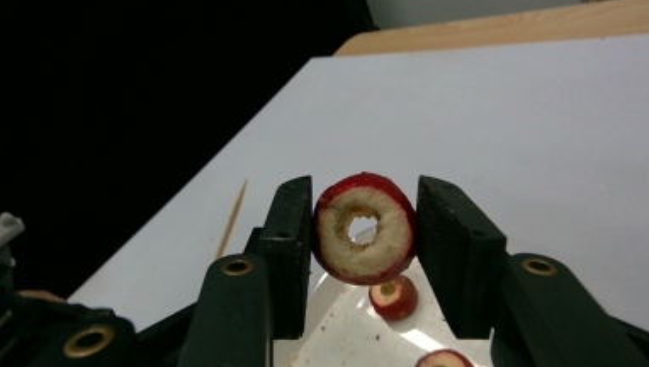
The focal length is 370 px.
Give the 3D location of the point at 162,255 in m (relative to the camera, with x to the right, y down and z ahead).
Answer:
(-0.188, 0.084, 0.432)

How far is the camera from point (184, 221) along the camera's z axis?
1.505ft

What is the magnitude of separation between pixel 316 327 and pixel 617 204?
7.85 inches

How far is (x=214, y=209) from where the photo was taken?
0.44 m

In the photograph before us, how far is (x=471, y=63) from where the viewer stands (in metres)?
0.37

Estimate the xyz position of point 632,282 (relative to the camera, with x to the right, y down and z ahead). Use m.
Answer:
(0.153, 0.049, 0.179)

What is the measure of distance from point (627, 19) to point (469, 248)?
0.39 meters

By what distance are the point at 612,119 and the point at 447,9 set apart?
144.6 centimetres

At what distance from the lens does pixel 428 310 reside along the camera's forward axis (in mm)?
220

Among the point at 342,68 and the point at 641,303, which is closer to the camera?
the point at 641,303

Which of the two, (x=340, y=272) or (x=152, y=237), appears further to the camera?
(x=152, y=237)

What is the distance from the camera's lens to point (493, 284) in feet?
0.22

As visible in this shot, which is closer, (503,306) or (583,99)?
(503,306)

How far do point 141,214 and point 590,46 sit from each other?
4.108 ft

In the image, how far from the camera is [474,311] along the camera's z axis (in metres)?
0.07

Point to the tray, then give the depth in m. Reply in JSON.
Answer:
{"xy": [347, 337], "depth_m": 0.236}

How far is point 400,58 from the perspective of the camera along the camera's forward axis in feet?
1.52

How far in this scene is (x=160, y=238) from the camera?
461mm
